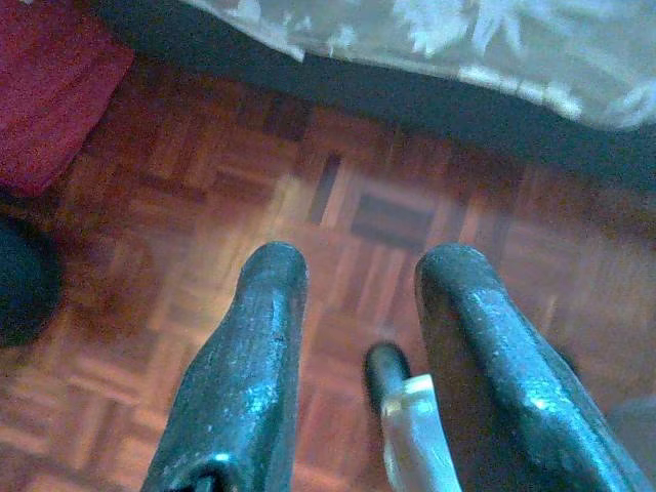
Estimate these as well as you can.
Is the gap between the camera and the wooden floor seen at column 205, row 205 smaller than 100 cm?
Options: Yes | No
Yes
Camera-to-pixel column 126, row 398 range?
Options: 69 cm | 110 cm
69 cm
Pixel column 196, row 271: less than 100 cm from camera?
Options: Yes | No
Yes
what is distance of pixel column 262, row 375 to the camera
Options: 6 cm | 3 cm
6 cm
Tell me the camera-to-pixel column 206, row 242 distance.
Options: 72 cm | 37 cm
72 cm
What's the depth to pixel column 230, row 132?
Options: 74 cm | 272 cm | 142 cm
74 cm
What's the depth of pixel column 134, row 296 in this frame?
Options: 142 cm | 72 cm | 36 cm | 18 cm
72 cm
